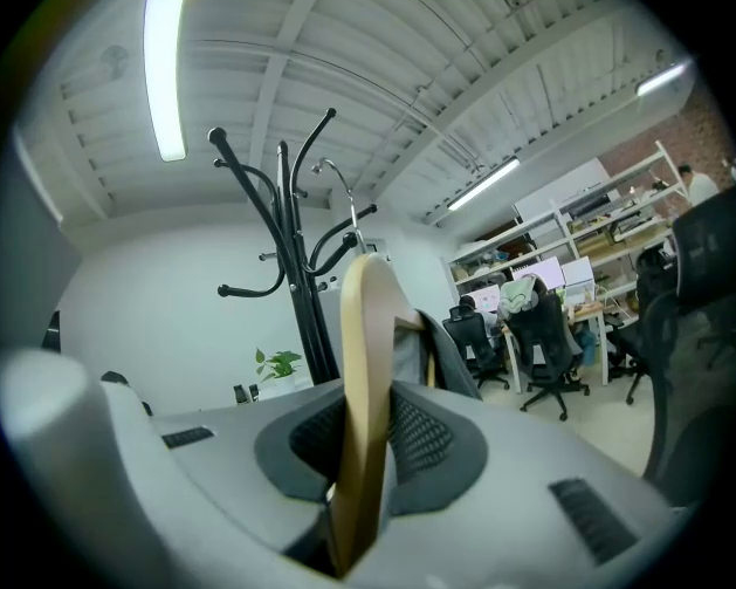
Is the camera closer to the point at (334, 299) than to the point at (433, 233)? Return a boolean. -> true
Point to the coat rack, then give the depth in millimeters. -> (295, 262), 275 mm
